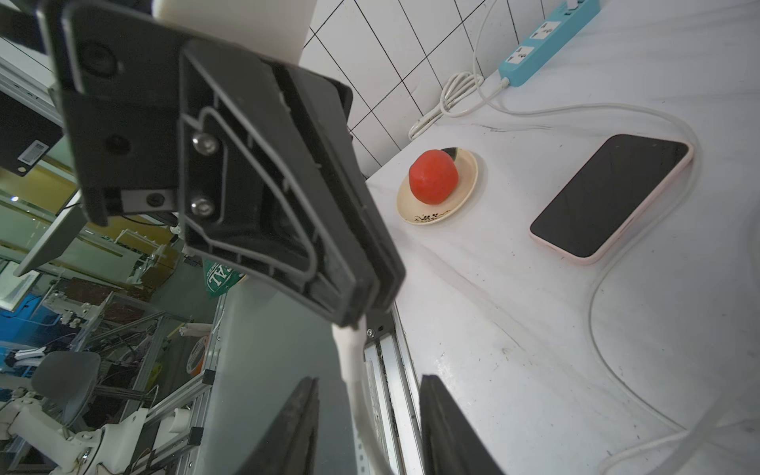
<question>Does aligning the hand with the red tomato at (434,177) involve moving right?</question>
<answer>yes</answer>
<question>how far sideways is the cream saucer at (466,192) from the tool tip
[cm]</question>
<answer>right 14.3 centimetres</answer>
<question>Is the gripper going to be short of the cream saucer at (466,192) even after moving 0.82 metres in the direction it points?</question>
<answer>no</answer>
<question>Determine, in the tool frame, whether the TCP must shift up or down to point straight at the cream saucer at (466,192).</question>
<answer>down</answer>
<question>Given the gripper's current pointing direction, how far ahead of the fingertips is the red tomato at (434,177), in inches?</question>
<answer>around 13.6 inches</answer>
